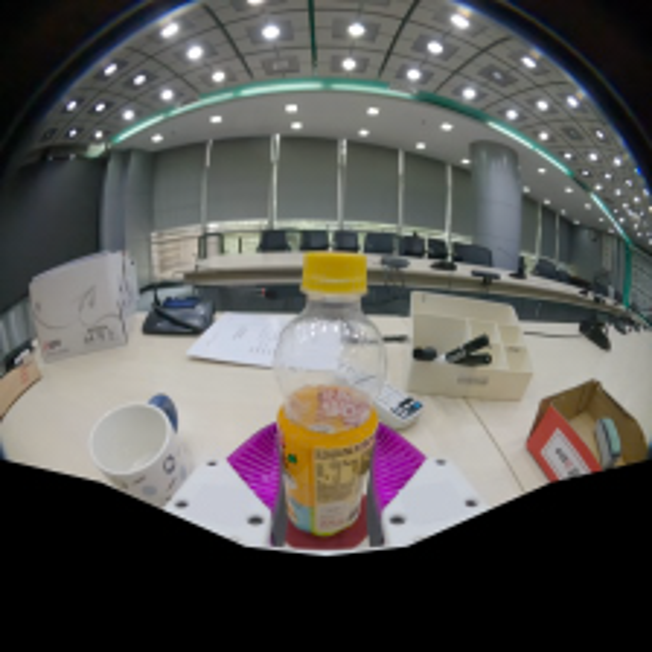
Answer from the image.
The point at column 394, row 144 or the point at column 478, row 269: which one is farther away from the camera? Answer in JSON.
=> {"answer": "point at column 394, row 144"}
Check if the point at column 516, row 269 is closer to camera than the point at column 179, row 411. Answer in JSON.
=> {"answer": false}
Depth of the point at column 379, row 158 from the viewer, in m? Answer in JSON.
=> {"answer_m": 4.54}
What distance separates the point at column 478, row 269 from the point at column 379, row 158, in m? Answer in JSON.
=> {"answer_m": 3.85}
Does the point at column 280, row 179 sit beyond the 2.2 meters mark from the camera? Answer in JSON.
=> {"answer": true}
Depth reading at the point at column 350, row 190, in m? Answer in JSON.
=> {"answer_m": 4.72}
